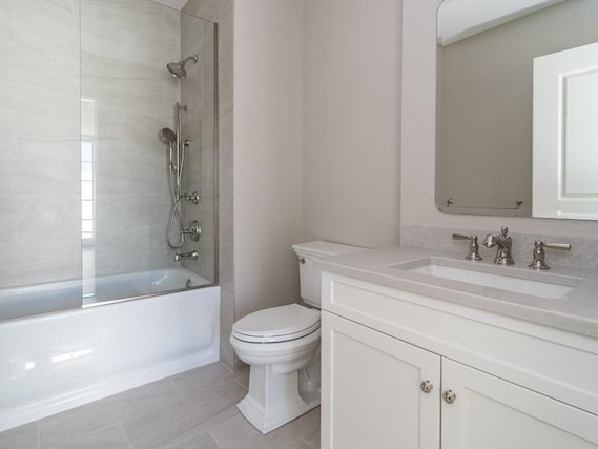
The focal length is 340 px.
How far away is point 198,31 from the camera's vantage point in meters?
2.35

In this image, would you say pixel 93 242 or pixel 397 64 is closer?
pixel 397 64

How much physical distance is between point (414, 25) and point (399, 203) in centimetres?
82

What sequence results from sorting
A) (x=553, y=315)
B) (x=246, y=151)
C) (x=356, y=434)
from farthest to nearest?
1. (x=246, y=151)
2. (x=356, y=434)
3. (x=553, y=315)

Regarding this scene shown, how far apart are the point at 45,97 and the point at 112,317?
1.60 m

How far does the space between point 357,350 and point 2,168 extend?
2.49 m

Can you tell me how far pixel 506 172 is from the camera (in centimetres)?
131

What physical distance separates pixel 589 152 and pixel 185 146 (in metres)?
2.37

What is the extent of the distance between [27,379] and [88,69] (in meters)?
1.94

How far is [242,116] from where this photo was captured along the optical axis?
2089 millimetres

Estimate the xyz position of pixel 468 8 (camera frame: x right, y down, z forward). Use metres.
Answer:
(0.70, -0.89, 1.39)

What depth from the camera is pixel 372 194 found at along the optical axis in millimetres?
1855

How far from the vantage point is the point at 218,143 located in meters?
2.24

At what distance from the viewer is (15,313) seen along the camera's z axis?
2.01 metres

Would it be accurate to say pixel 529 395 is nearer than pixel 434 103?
Yes

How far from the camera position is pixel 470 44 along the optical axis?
139 cm

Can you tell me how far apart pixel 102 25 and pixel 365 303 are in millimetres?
2583

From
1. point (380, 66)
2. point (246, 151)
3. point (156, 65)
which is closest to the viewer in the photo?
point (380, 66)

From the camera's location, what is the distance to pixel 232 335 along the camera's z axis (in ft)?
5.28

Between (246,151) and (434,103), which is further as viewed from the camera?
(246,151)

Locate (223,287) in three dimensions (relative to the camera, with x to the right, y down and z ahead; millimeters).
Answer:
(-492, 411, 2207)

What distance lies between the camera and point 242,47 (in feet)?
6.77

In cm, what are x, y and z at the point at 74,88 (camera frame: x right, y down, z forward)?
(-159, -96, 241)
